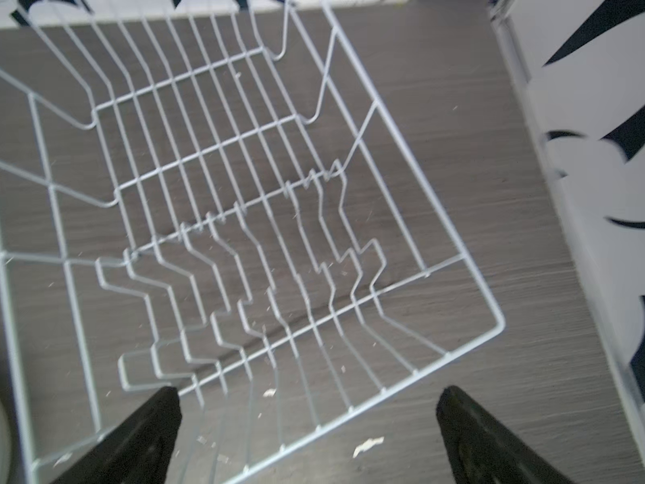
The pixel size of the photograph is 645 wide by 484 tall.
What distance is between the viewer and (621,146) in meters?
0.34

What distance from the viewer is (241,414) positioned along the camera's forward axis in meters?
0.28

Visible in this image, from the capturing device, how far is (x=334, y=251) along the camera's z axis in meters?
0.32

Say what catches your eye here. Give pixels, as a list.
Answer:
- white wire dish rack [417,167]

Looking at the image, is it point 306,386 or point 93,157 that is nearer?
point 306,386

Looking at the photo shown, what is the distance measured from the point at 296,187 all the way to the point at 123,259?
0.717ft

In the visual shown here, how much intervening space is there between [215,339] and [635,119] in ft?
1.75

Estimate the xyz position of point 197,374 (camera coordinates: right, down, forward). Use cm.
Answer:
(-13.5, 13.3, 28.7)

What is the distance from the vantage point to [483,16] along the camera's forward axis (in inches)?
16.69

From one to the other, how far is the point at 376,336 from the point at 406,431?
0.301 ft

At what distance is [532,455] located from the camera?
6.4cm

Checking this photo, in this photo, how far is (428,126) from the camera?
37.3cm

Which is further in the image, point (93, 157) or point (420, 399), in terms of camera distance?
point (93, 157)

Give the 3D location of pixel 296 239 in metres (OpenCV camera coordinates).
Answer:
(-0.032, -0.003, 0.322)

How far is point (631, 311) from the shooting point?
13.62 inches

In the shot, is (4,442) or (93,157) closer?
(4,442)

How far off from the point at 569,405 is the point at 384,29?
50.3 cm

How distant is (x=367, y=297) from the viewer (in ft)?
1.01
